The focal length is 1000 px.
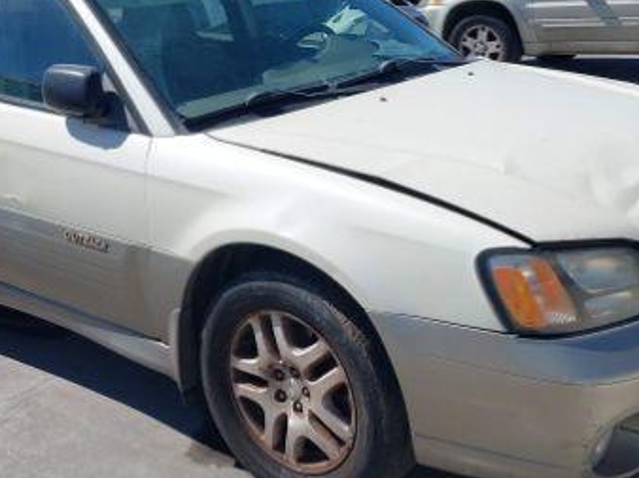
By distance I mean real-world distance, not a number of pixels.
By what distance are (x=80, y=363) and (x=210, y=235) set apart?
60.3 inches

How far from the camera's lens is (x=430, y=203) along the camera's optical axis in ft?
8.80

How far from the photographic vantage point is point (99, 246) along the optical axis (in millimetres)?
3385

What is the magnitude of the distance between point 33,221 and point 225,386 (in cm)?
98

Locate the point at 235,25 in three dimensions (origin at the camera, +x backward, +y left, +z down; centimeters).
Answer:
(-375, 32, -81)

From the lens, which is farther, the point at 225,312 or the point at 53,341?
the point at 53,341

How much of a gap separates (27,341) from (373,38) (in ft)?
6.75

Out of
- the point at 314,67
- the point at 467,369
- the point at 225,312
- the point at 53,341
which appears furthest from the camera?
the point at 53,341

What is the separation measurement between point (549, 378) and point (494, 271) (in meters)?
0.30

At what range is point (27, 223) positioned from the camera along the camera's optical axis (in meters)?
3.60

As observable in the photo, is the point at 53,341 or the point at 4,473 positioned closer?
the point at 4,473

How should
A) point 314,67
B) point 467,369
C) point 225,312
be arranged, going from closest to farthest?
point 467,369 → point 225,312 → point 314,67

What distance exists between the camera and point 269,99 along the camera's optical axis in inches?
134

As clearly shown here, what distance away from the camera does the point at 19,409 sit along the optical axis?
3899 millimetres

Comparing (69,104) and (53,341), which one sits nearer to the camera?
(69,104)

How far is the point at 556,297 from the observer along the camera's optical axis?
8.32 feet

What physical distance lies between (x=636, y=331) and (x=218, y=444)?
1610 millimetres

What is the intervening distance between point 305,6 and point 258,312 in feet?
5.06

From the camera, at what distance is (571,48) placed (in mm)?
9403

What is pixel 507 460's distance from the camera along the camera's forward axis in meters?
2.64

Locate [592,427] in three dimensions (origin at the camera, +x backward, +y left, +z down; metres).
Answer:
(-2.52, -0.68, 0.47)

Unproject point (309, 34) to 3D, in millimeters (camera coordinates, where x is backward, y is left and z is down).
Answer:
(-3864, 41, -794)

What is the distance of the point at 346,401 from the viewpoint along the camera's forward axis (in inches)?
115
